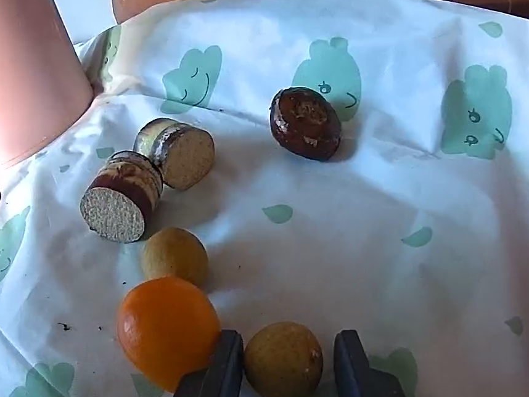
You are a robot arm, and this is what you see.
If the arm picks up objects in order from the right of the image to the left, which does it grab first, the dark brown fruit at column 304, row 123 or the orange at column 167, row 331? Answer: the dark brown fruit
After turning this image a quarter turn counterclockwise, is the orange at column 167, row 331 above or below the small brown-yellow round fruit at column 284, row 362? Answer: below
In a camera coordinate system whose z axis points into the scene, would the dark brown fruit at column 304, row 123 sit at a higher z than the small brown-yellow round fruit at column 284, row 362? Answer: yes
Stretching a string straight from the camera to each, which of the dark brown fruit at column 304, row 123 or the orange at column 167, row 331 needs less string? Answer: the orange
